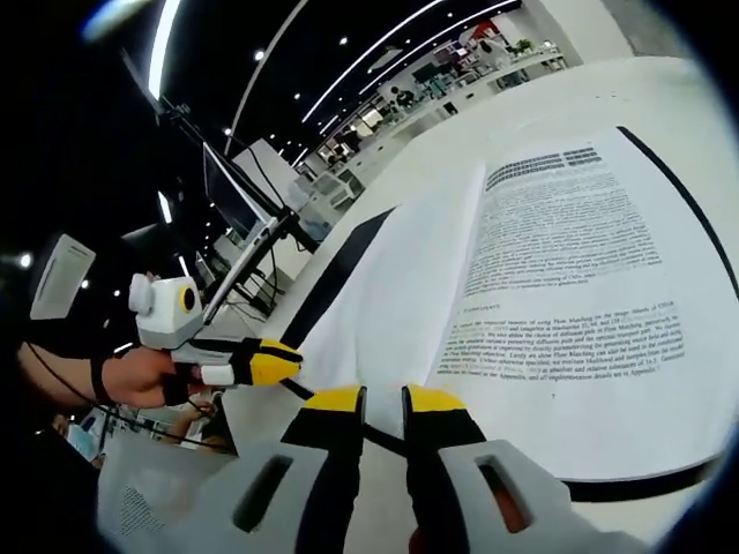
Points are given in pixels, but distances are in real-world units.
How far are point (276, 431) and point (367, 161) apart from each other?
2791 mm

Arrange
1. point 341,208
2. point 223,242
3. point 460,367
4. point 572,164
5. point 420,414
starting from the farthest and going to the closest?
point 223,242
point 341,208
point 572,164
point 460,367
point 420,414

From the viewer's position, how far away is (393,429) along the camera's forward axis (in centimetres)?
11.7

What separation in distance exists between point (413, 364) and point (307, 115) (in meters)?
6.029

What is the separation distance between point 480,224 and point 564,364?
0.457ft

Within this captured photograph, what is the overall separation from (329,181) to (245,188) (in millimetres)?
2752

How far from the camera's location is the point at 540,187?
0.527ft

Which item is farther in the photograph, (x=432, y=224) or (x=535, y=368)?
(x=432, y=224)

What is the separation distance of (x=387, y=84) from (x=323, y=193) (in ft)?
11.805

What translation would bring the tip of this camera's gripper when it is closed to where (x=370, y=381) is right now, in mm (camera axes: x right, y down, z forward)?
(-10, 6, 32)

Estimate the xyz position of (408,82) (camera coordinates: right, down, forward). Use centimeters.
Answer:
(67.5, -461.9, 420.5)

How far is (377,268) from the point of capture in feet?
0.912

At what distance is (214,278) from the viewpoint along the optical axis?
114.9cm

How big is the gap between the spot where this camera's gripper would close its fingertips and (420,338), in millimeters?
44

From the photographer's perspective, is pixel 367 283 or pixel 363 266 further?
pixel 363 266

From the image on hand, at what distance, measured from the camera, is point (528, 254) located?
13.3 centimetres

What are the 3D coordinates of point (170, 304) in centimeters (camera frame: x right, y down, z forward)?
(-19.6, 2.0, 16.7)

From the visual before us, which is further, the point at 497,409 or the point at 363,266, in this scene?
the point at 363,266

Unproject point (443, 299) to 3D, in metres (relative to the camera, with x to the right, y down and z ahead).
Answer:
(0.045, 0.011, 0.163)

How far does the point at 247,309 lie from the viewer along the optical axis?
4.965ft

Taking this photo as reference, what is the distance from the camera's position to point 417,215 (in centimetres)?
30.4

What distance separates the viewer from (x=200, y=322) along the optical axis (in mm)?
218

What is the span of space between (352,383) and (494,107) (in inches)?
28.70

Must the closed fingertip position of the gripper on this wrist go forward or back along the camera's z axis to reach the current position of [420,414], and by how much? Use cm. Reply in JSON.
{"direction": "back", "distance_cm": 4.2}

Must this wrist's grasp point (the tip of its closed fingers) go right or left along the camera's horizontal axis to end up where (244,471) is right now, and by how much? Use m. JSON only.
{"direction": "left", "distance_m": 0.038}

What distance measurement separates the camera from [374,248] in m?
0.330

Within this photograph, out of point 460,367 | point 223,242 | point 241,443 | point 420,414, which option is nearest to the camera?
point 420,414
